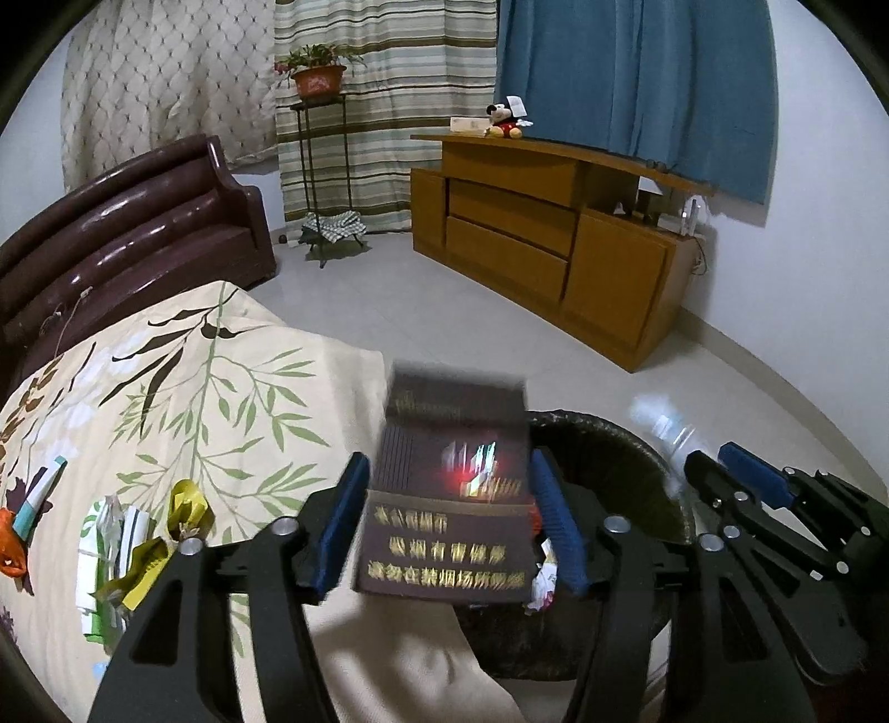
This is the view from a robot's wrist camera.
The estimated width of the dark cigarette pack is 5.1 centimetres.
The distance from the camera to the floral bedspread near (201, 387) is 19.8 centimetres.
